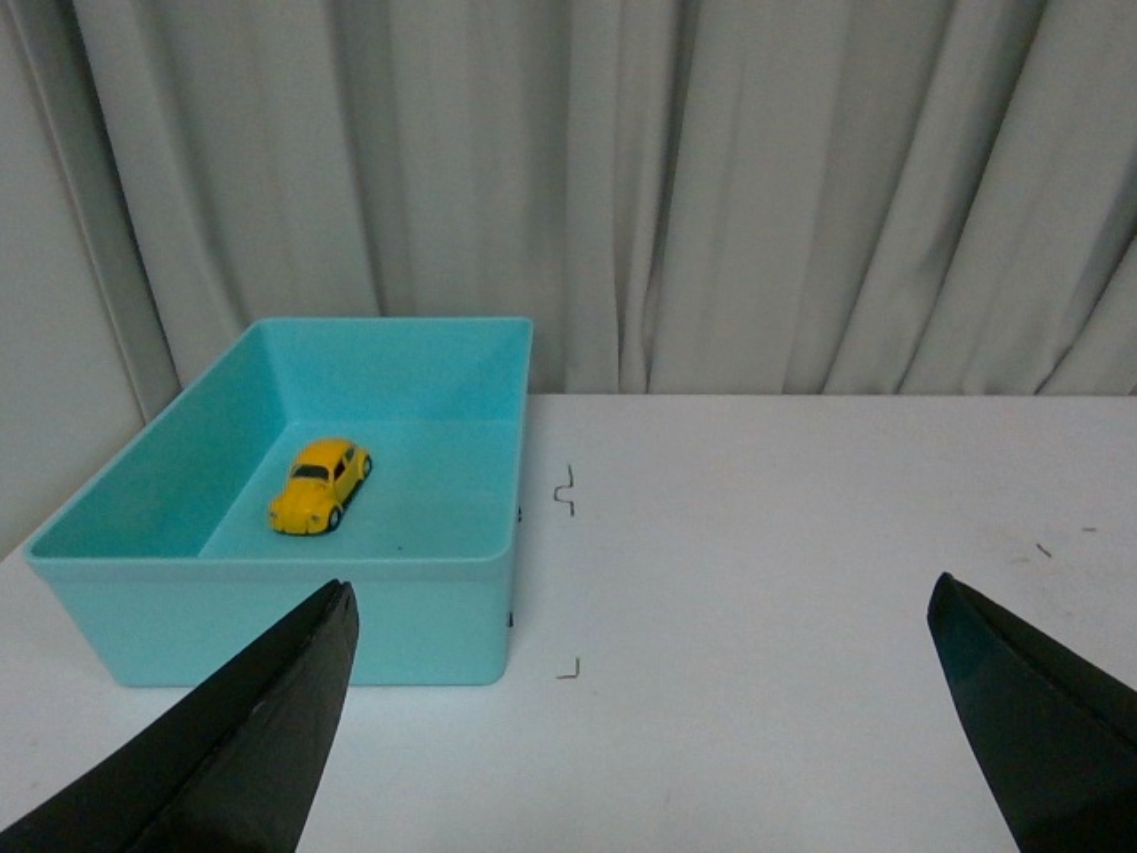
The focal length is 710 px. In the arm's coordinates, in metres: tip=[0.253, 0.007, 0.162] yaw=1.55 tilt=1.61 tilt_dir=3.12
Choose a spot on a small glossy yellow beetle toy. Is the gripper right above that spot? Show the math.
Small glossy yellow beetle toy: at (320, 486)
Going straight down, the gripper lands: below the picture
Offset right in the picture ≈ -0.174 m
Offset up in the picture ≈ 0.338 m
Picture right, in the arm's axes = (cos(yaw), sin(yaw)) = (cos(1.55), sin(1.55)) = (0.021, 1.000)
Picture up, in the arm's axes = (-sin(yaw), cos(yaw)) = (-1.000, 0.021)
Move = offset right × picture right + offset up × picture up = -0.174 × (0.021, 1.000) + 0.338 × (-1.000, 0.021) = (-0.342, -0.167) m
Goal = tip + move = (0.253, 0.007) + (-0.342, -0.167) = (-0.089, -0.160) m
Length of the move = √((-0.342)² + (-0.167)²) = 0.381 m
Lined up (within 0.02 m)? 0.381 ≥ 0.02, so no
